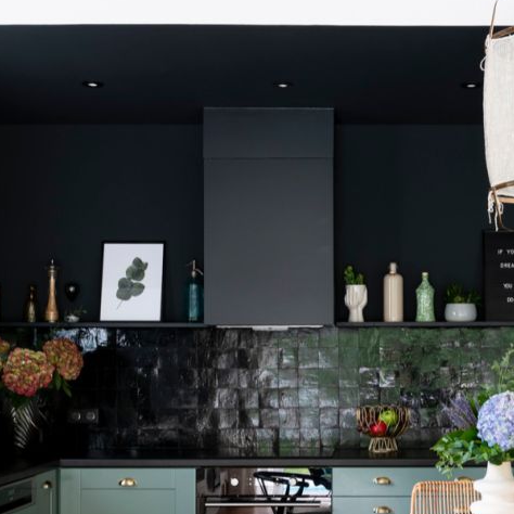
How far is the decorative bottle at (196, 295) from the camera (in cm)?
554.7
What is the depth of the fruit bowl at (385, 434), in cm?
532.0
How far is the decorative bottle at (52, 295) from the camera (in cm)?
556.2
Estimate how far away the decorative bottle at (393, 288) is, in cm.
552.3
